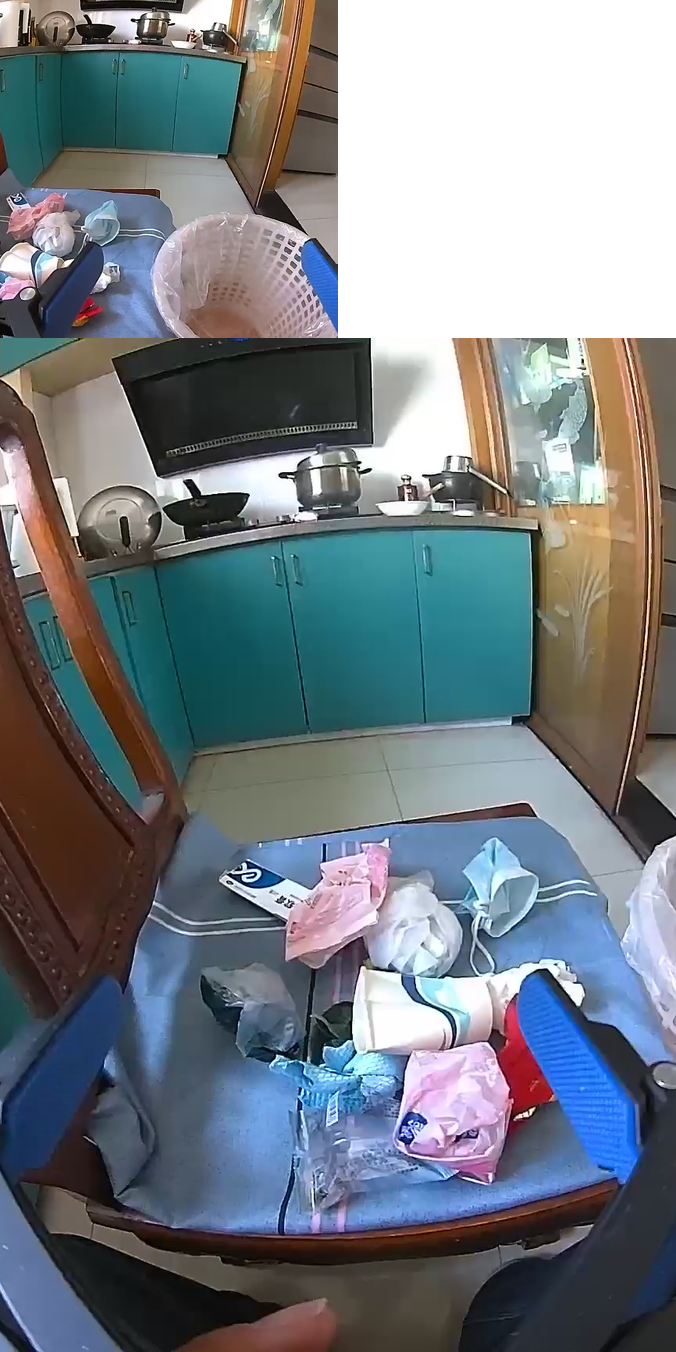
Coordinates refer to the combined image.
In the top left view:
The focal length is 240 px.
Could you estimate how far the spot at (144,302) is from the camera in meters?
0.28 metres

The grey refrigerator at (334,79) is less than 2 metres from camera, true?
yes

what is distance of the spot at (258,11) to the camera
Answer in meters.
1.28 metres

How far away from the viewer does the spot at (115,13) sit in meters?
1.68 metres

Quick one: the spot at (110,293) nearer the lens than the spot at (216,127)?
yes

Depth to the spot at (136,68), please. Answer in meters.
1.48 metres

